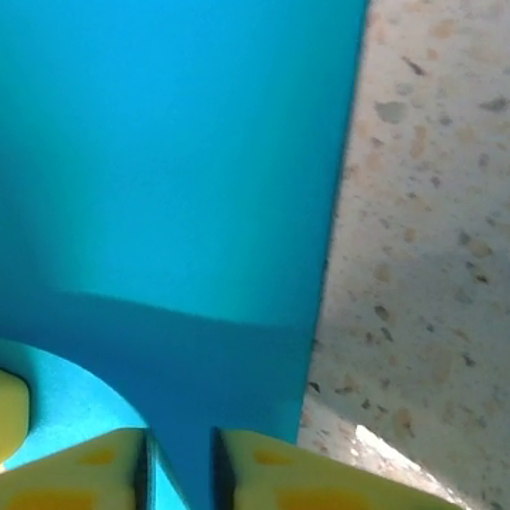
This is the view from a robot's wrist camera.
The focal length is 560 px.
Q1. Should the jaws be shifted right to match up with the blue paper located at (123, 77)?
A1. Nope

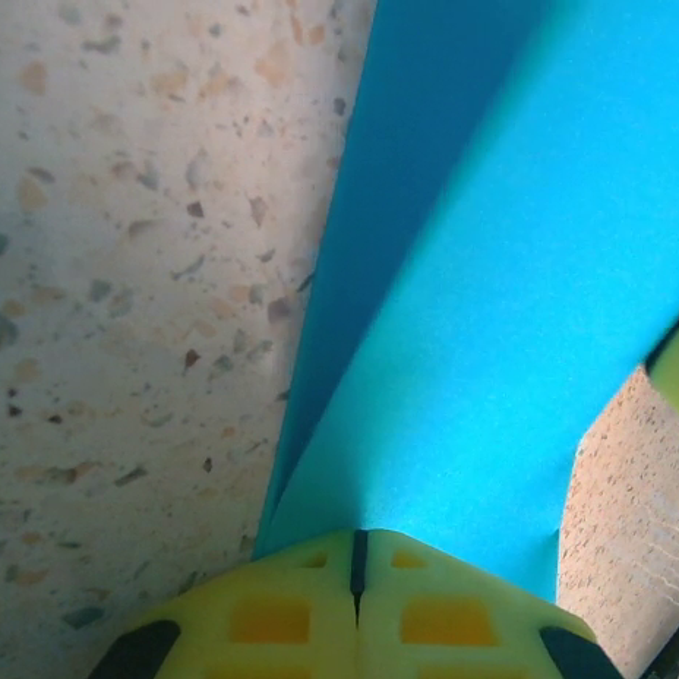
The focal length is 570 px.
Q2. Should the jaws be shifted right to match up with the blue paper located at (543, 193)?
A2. Yep

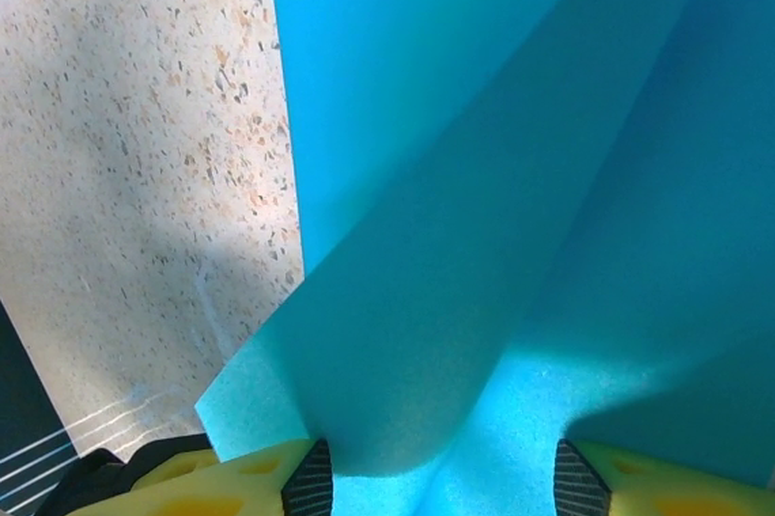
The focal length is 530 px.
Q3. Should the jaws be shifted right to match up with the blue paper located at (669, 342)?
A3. Yep

